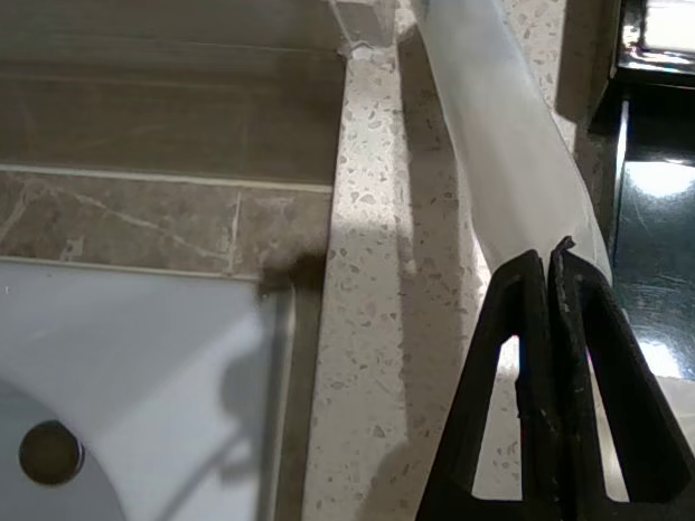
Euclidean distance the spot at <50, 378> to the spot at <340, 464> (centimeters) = 35
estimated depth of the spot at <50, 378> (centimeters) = 57
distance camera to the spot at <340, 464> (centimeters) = 29
